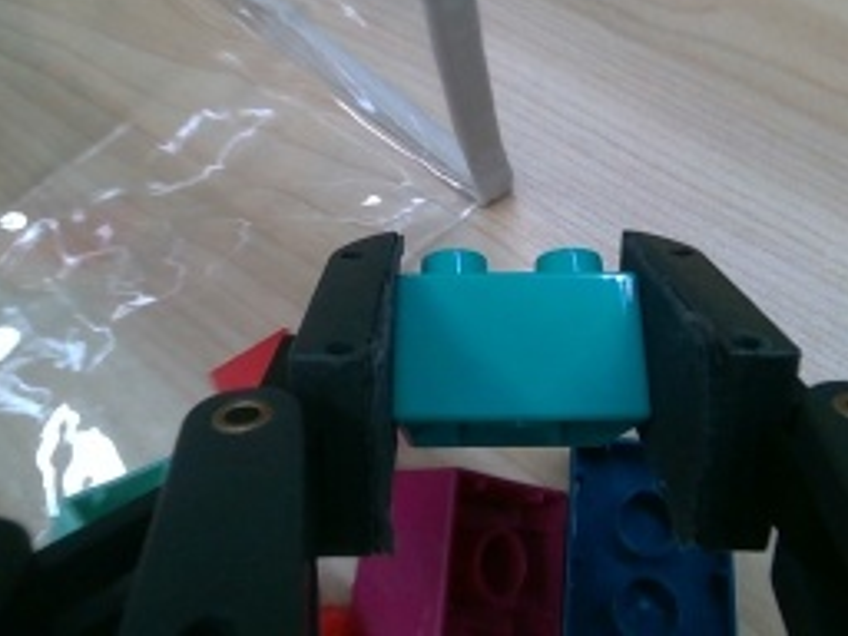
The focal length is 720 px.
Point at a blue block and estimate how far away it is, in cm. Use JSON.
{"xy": [521, 359], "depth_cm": 9.0}
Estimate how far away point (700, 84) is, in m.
0.200
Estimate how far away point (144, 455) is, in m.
0.175
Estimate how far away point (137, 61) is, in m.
0.234
